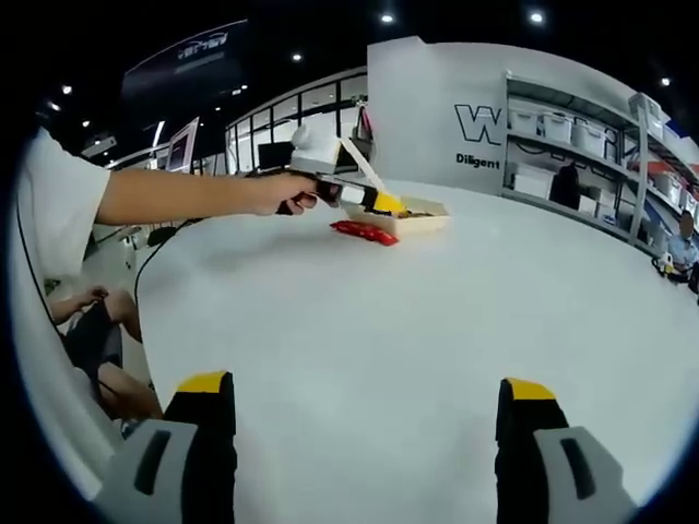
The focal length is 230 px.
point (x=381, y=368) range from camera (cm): 15.7
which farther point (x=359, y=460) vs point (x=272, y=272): point (x=272, y=272)
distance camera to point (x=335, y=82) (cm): 285.3
